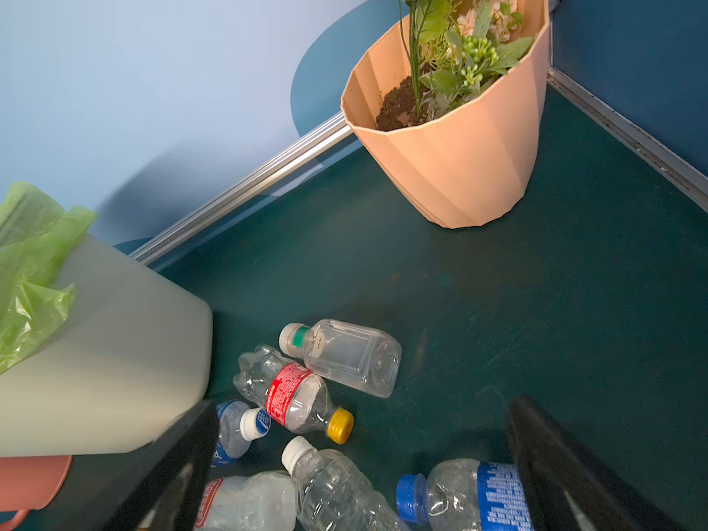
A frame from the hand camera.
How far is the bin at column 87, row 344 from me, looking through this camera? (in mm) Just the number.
342
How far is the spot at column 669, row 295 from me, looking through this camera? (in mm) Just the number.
257
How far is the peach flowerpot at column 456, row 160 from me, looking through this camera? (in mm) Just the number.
263
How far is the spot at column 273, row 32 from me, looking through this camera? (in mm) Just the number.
414
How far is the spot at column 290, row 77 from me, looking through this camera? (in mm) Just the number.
467
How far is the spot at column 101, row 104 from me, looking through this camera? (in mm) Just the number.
452
